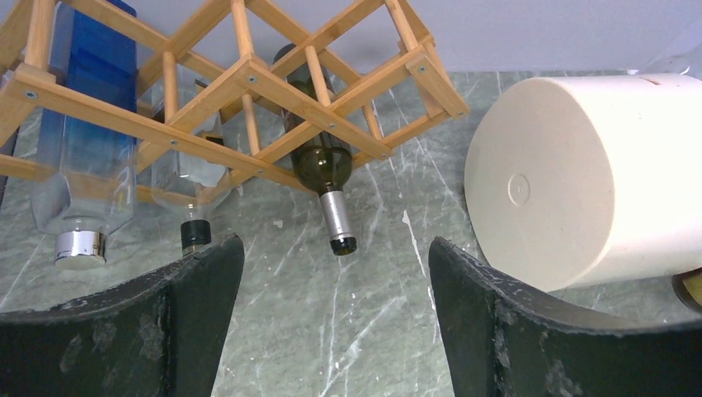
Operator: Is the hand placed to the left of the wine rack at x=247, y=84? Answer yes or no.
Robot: No.
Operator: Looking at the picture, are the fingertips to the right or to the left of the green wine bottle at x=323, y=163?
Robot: Right.
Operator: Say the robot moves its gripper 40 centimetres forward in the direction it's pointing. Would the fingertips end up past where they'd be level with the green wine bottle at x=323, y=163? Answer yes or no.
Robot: Yes.
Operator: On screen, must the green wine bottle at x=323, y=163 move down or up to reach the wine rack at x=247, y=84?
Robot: Up.
